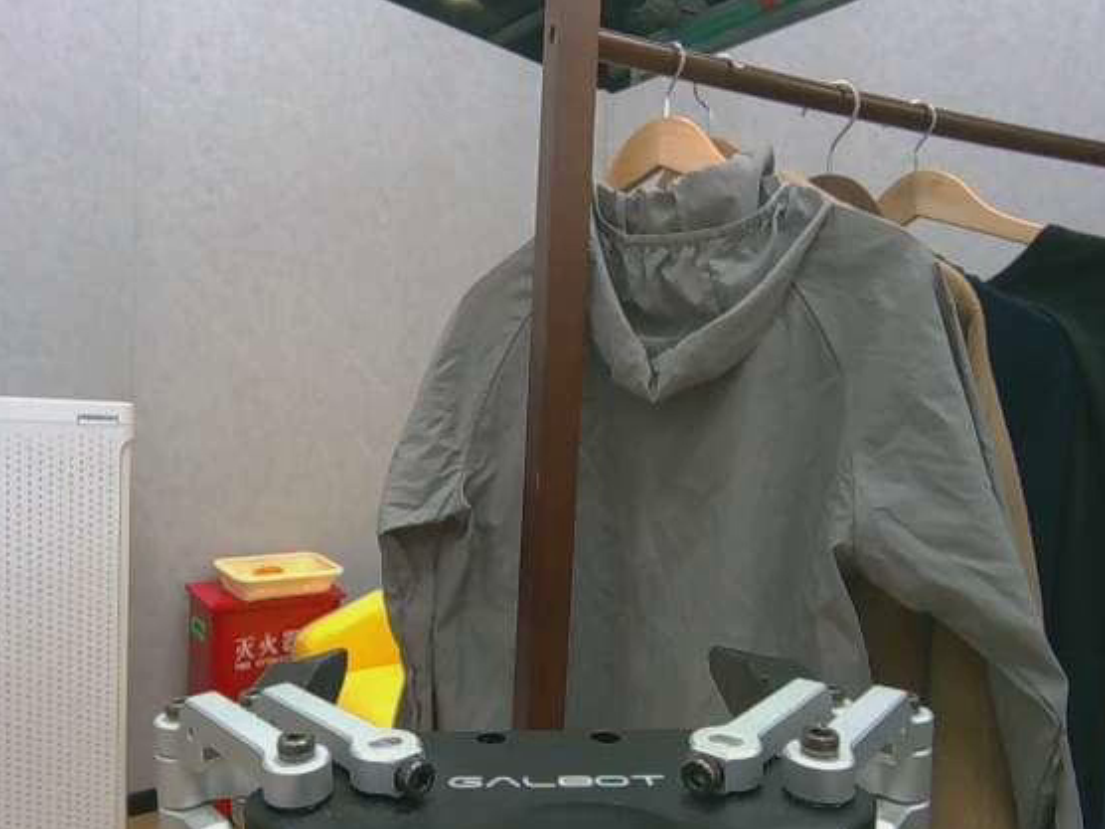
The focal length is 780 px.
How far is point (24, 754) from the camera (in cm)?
141.2
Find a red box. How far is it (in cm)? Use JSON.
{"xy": [237, 637], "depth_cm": 182.2}
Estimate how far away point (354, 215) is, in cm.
214.3
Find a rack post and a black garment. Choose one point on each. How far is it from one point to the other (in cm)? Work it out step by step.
Rack post: at (551, 368), depth ≈ 66.2 cm
Black garment: at (1068, 273), depth ≈ 67.0 cm
Difference in the image plane ≈ 45.5 cm
Depth difference = 67.0 − 66.2 = 0.8 cm
Total distance = √(difference in the image plane² + depth difference²) = √(45.5² + 0.8²) = 45.5 cm
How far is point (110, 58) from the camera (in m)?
1.746
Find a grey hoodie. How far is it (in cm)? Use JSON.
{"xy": [786, 438], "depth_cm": 58.8}
